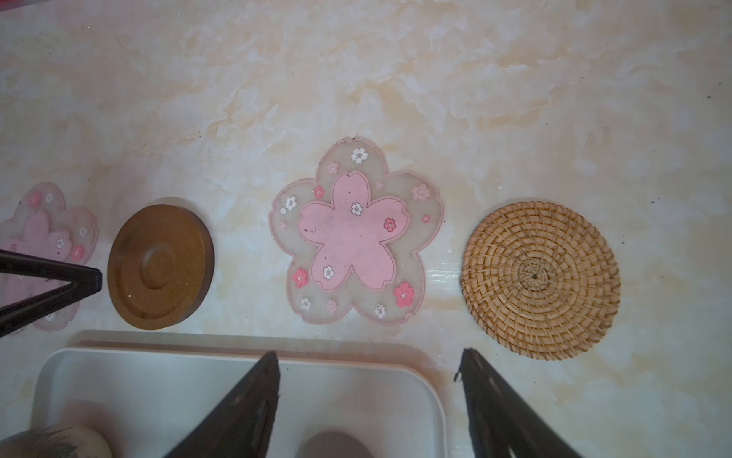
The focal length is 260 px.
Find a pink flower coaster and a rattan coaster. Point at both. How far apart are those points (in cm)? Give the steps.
Pink flower coaster: at (354, 221), depth: about 22.4 cm
Rattan coaster: at (540, 282), depth: about 19.0 cm
Gap in the image plane: about 14.6 cm
Depth gap = 22.4 - 19.0 = 3.4 cm
Distance = sqrt(gap in the image plane^2 + depth gap^2) = sqrt(14.6^2 + 3.4^2) = 15.0 cm
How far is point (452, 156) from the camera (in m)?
0.218
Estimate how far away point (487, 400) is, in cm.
7.4
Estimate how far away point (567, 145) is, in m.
0.204
